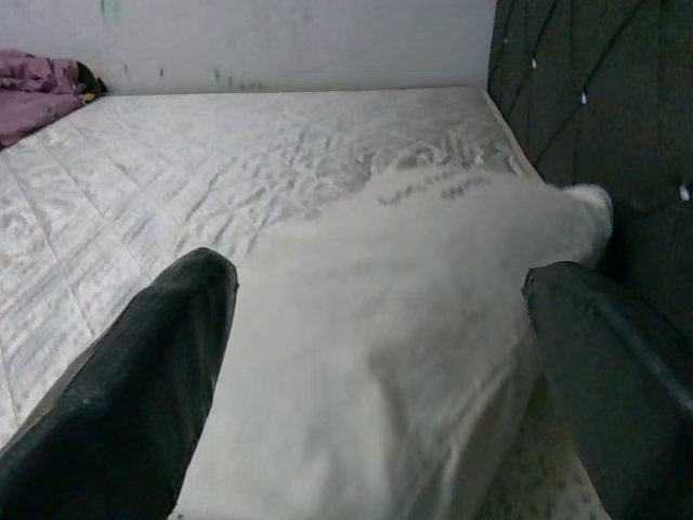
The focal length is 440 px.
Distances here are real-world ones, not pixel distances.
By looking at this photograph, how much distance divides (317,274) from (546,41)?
27.81 inches

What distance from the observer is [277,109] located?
1.242 m

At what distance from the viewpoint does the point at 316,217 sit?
0.502 metres

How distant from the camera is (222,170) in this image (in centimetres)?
94.5

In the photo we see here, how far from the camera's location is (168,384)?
6.7 centimetres

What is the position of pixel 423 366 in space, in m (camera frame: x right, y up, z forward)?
(0.055, -0.080, 0.319)

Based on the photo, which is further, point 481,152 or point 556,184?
point 481,152

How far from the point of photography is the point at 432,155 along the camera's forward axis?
958 mm

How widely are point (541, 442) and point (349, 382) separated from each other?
0.233 metres

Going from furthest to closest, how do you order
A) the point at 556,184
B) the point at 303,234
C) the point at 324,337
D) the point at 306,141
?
the point at 306,141
the point at 556,184
the point at 303,234
the point at 324,337

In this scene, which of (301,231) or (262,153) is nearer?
(301,231)

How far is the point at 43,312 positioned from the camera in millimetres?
611

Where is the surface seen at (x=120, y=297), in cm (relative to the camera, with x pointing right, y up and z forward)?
(-32.6, -5.9, 62.7)

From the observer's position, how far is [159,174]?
3.105ft

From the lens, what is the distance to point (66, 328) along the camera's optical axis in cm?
58.3

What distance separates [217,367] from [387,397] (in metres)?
0.222

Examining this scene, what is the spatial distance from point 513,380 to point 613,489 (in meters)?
0.296

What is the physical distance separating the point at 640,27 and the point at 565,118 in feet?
0.691

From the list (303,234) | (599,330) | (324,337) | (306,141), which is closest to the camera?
(599,330)

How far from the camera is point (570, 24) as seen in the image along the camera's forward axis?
0.704 metres

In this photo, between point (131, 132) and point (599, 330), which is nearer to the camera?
point (599, 330)

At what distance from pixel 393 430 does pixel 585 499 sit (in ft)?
0.721

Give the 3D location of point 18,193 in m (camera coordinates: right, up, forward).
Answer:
(-0.690, 0.132, 0.916)
